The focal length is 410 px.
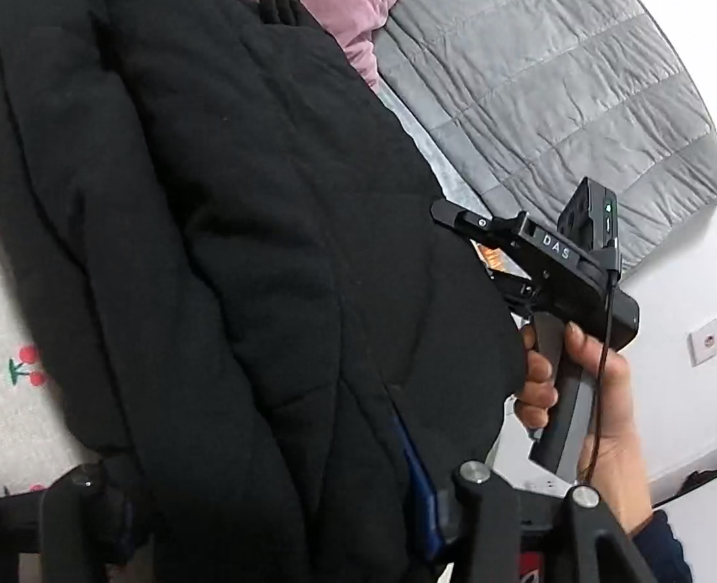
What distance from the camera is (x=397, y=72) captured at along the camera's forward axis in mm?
703

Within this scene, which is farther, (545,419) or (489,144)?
(489,144)

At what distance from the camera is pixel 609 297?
0.669 feet

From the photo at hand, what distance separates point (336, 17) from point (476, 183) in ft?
1.28

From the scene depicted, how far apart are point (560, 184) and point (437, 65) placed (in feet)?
1.04

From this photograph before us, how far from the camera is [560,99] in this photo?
0.65 metres

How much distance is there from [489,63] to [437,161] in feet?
0.79

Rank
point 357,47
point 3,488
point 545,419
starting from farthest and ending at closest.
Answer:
1. point 357,47
2. point 545,419
3. point 3,488

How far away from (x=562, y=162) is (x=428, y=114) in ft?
0.88

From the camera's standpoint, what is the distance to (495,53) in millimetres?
658

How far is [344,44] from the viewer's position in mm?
496

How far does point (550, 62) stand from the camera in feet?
2.10

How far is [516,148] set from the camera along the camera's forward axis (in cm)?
68.4

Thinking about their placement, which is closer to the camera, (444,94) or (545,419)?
(545,419)

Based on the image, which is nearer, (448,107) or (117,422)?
(117,422)

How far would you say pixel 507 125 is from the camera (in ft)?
2.23

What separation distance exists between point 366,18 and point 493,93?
29.2 cm

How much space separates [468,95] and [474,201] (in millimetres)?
202

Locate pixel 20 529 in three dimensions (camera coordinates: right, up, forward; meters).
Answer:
(-0.062, -0.047, 0.047)

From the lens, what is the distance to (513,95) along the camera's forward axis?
0.67m

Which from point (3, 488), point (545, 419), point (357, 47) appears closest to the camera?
point (3, 488)

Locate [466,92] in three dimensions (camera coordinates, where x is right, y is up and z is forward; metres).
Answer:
(0.215, 0.366, 0.684)

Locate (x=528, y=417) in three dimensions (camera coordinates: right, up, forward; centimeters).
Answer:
(10.4, -7.2, 22.0)
